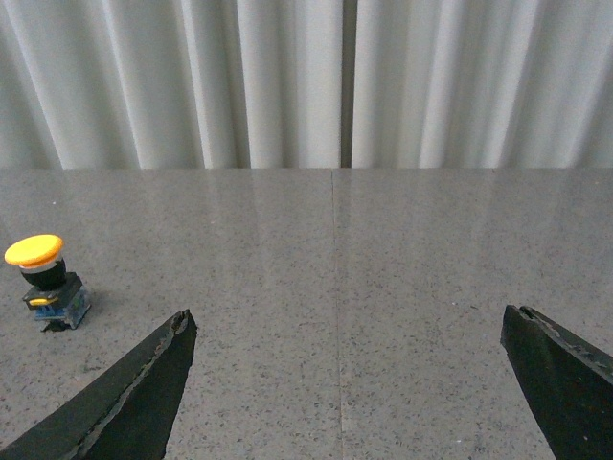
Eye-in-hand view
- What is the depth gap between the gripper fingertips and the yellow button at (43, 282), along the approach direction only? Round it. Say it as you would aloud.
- Six inches.
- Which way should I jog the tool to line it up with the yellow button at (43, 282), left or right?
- Left.
